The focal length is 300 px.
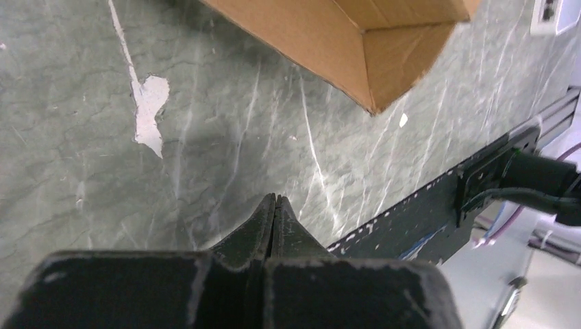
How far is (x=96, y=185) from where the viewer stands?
0.380 ft

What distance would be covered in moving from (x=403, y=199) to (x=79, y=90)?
24.0 cm

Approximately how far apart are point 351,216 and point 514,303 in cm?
73.0

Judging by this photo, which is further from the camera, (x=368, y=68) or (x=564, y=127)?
(x=564, y=127)

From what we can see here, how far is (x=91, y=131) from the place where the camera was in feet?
0.36

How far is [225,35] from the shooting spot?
128 mm

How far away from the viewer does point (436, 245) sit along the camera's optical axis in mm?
320

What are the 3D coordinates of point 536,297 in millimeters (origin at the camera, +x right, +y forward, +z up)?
(624, 739, -330)

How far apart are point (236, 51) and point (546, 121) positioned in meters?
0.51

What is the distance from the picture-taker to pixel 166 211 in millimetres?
136

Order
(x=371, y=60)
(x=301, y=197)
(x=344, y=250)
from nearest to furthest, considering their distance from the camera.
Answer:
(x=371, y=60) < (x=301, y=197) < (x=344, y=250)

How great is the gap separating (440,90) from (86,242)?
25.8cm

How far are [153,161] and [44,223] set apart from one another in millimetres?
44

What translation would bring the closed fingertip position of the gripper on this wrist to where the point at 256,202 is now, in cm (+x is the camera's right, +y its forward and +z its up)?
(-1.2, 1.5, -0.3)

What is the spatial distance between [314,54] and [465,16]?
6.5cm

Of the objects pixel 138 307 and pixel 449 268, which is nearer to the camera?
pixel 138 307

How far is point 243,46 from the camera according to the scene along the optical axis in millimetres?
134

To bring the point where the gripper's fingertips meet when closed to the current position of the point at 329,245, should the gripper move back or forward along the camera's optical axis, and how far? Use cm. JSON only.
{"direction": "forward", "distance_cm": 6.5}

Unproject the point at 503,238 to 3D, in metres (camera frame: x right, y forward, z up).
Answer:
(0.356, 0.486, -0.119)

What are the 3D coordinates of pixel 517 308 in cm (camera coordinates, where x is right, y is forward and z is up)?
(59.3, 76.1, -36.8)

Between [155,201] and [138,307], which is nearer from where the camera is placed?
[138,307]

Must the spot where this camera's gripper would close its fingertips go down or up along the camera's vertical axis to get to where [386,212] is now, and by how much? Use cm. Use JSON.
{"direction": "down", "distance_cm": 2.1}

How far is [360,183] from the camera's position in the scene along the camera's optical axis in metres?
0.21

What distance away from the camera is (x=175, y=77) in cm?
12.1

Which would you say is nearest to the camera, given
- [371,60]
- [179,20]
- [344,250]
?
[179,20]

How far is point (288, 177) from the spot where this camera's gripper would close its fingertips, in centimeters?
2.6

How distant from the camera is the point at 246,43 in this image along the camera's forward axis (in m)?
0.14
